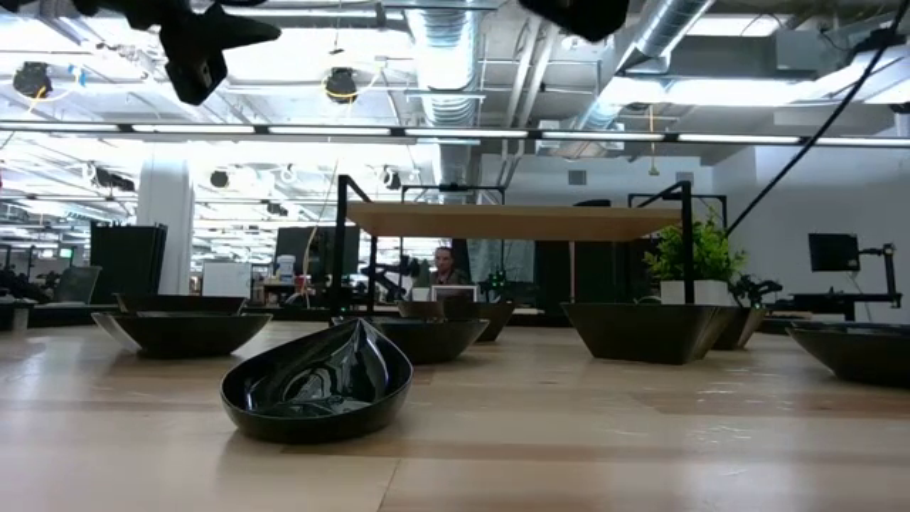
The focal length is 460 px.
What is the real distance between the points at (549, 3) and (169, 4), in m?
0.30
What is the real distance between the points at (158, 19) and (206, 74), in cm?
6.2
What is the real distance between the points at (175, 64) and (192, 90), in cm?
2.4
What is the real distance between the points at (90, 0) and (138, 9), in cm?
3.7
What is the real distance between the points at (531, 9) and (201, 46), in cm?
25.4
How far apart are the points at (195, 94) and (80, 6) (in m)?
0.09
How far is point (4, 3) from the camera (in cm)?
34.9
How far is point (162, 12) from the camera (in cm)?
34.7
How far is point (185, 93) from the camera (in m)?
0.39
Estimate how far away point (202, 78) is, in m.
0.41
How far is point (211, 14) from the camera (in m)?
0.36
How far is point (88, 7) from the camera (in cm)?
34.3
